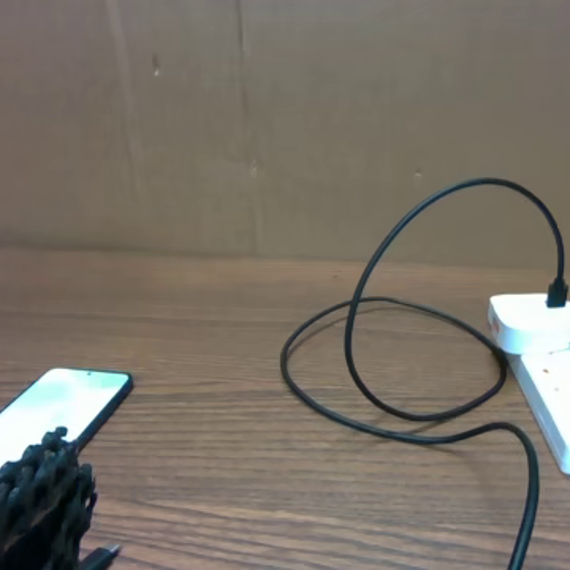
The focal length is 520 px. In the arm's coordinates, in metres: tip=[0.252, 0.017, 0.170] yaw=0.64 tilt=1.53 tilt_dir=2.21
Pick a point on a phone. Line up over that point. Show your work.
Phone: pixel (7, 436)
Spot straight below the gripper: below the image
Gap right in the image ≈ -0.232 m
Gap up in the image ≈ 0.193 m
Image right, in the arm's axes = (cos(yaw), sin(yaw)) = (cos(0.64), sin(0.64)) = (0.802, 0.597)
Image up, in the arm's axes = (-sin(yaw), cos(yaw)) = (-0.597, 0.802)
Move = gap right × image right + gap up × image up = -0.232 × (0.802, 0.597) + 0.193 × (-0.597, 0.802) = (-0.301, 0.016) m
Target = tip + move = (0.252, 0.017) + (-0.301, 0.016) = (-0.049, 0.033) m
Length of the move = √((-0.301)² + 0.016²) = 0.301 m
Lined up to begin with (within 0.02 m)? 0.301 ≥ 0.02, so no
